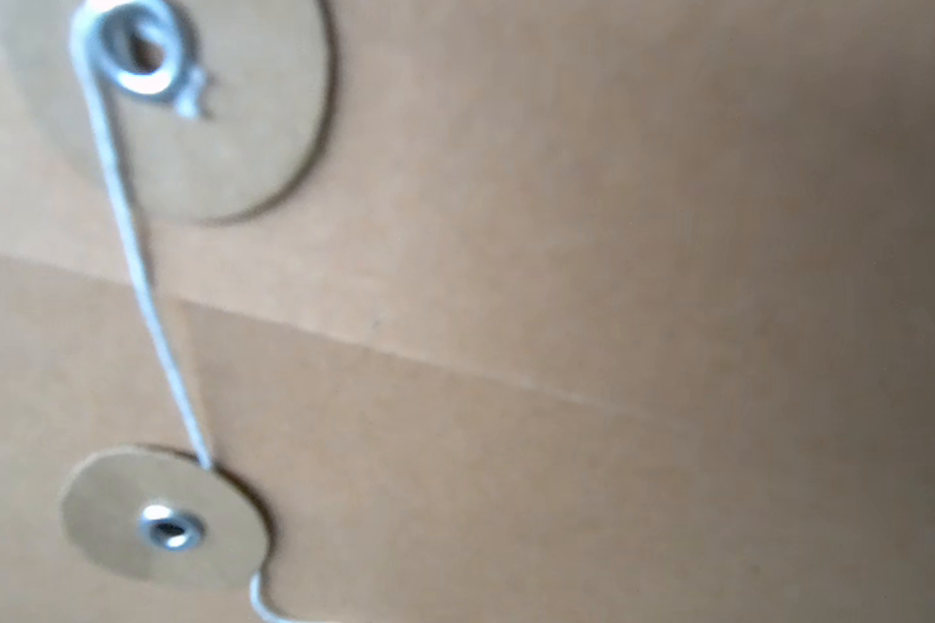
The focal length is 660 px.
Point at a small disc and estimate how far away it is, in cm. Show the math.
Location: (159, 518)
Opposite edges: (62, 493), (268, 544)
Apparent span = sqrt((268 - 62)**2 + (544 - 493)**2) = 212 px
Physical span ~ 2.6 cm
Distance = focal length * physical span / apparent span = 660 * 2.6 / 212 = 8.1 cm
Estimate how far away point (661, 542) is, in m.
0.079
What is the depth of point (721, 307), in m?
0.063
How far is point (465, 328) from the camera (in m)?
0.066
